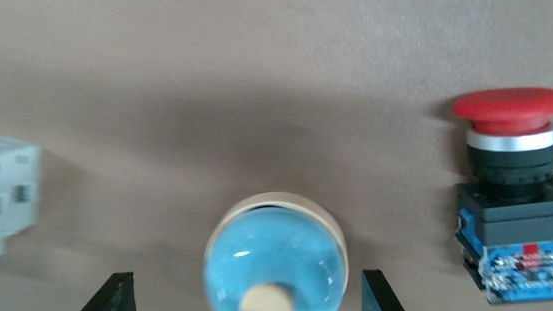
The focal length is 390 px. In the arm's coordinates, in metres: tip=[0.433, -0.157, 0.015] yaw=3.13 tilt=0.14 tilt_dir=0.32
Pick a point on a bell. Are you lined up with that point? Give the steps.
Bell: pixel (277, 281)
Spot straight below the gripper: (247, 278)
Offset right in the picture ≈ 0.015 m
Offset up in the picture ≈ 0.010 m
Picture right, in the arm's axes = (cos(yaw), sin(yaw)) = (cos(3.13), sin(3.13)) = (-1.000, 0.012)
Picture up, in the arm's axes = (-sin(yaw), cos(yaw)) = (-0.012, -1.000)
Move = offset right * picture right + offset up * picture up = 0.015 * (-1.000, 0.012) + 0.010 * (-0.012, -1.000) = (-0.015, -0.010) m
Target = tip + move = (0.433, -0.157) + (-0.015, -0.010) = (0.418, -0.167) m
Length of the move = sqrt((-0.015)^2 + (-0.010)^2) = 0.018 m
Lined up (within 0.02 m)? 0.018 < 0.02, so yes
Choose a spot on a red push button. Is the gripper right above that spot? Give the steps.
Red push button: pixel (519, 187)
Spot straight below the gripper: (247, 278)
Offset right in the picture ≈ 0.101 m
Offset up in the picture ≈ 0.045 m
Picture right, in the arm's axes = (cos(yaw), sin(yaw)) = (cos(3.13), sin(3.13)) = (-1.000, 0.012)
Picture up, in the arm's axes = (-sin(yaw), cos(yaw)) = (-0.012, -1.000)
Move = offset right * picture right + offset up * picture up = 0.101 * (-1.000, 0.012) + 0.045 * (-0.012, -1.000) = (-0.102, -0.044) m
Target = tip + move = (0.433, -0.157) + (-0.102, -0.044) = (0.331, -0.201) m
Length of the move = sqrt((-0.102)^2 + (-0.044)^2) = 0.111 m
Lined up (within 0.02 m)? 0.111 >= 0.02, so no
